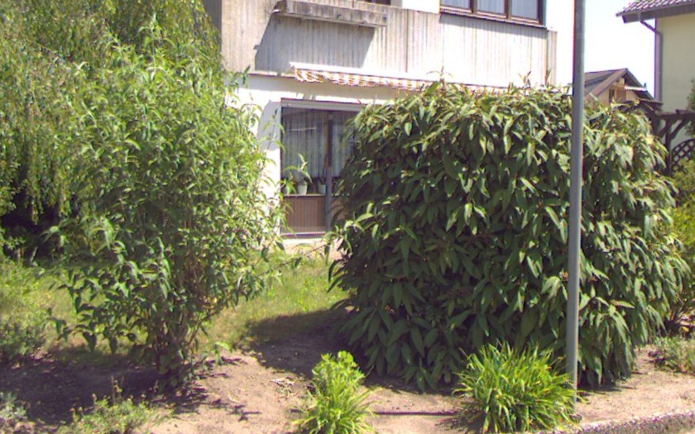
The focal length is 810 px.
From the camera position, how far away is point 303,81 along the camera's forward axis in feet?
40.8

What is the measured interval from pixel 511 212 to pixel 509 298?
506 mm

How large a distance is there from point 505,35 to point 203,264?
38.2 feet

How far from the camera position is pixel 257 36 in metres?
11.8

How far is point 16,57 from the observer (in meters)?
9.21

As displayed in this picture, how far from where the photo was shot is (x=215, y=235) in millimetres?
4458

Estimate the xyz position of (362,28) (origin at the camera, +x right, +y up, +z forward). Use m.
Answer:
(0.23, 2.89, 12.93)

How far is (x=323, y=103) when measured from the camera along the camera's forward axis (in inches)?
503

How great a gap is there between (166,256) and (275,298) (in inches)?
107

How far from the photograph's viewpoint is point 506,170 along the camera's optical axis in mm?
5153

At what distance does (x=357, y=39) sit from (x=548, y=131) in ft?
26.0

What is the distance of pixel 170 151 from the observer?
4561 mm

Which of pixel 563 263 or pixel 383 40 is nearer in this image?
pixel 563 263

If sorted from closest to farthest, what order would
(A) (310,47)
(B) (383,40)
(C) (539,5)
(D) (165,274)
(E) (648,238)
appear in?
1. (D) (165,274)
2. (E) (648,238)
3. (A) (310,47)
4. (B) (383,40)
5. (C) (539,5)

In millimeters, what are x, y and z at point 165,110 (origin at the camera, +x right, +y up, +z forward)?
(-1045, 584, 4544)

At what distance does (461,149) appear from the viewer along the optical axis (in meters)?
5.46

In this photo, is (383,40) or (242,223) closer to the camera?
(242,223)

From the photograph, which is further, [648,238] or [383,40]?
[383,40]

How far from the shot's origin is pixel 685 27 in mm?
27493

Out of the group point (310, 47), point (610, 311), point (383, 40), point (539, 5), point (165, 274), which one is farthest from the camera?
point (539, 5)

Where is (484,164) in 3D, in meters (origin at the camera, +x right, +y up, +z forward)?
(0.85, 0.32, 5.23)

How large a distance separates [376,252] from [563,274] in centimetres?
135

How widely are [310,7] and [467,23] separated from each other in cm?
351
